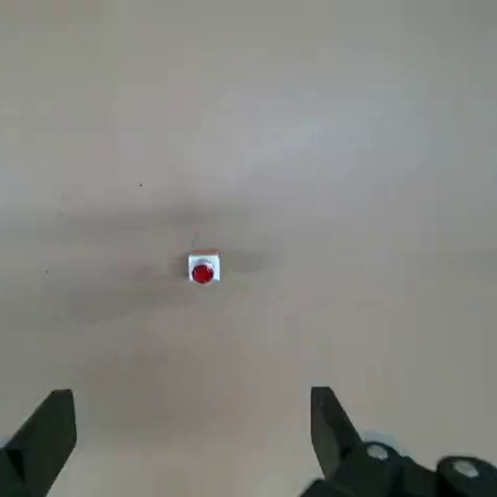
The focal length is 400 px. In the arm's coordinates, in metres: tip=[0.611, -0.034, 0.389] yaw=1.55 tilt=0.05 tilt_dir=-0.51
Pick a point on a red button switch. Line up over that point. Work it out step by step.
Red button switch: at (204, 270)
Where the gripper would land: (220, 244)
Error right in the image ≈ -0.018 m
Error up in the image ≈ -0.026 m
Image right, in the arm's axes = (cos(yaw), sin(yaw)) = (cos(1.55), sin(1.55)) = (0.021, 1.000)
Image up, in the arm's axes = (-sin(yaw), cos(yaw)) = (-1.000, 0.021)
Move = error right · image right + error up · image up = -0.018 · (0.021, 1.000) + (-0.026) · (-1.000, 0.021) = (0.026, -0.019) m
Goal = tip + move = (0.611, -0.034) + (0.026, -0.019) = (0.637, -0.053) m
Length of the move = √(0.026² + (-0.019)²) = 0.032 m
Lined up before moving (within 0.02 m)? 0.032 ≥ 0.02, so no
